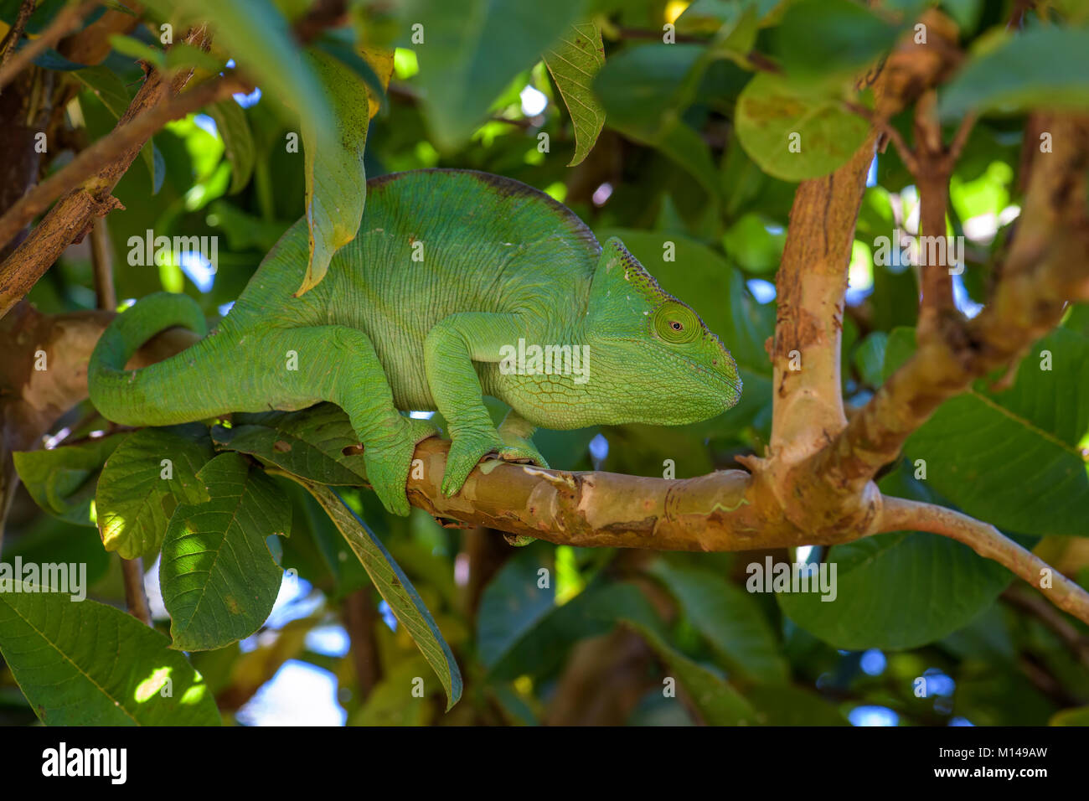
The camera sees the green leaf @ x=336, y=167 at a depth of 66 cm.
